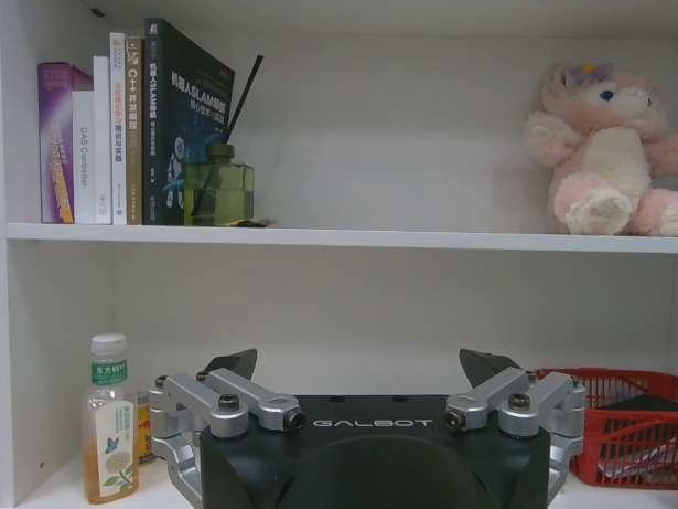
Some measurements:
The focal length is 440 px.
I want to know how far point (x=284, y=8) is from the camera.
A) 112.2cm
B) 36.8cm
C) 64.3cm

C

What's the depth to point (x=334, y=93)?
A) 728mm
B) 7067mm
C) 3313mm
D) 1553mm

A

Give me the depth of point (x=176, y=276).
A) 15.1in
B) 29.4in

B

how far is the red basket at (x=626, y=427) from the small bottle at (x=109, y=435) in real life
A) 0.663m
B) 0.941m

A

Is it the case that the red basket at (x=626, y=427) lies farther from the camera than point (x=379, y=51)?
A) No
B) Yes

A

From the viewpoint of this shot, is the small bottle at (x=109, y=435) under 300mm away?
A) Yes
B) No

B

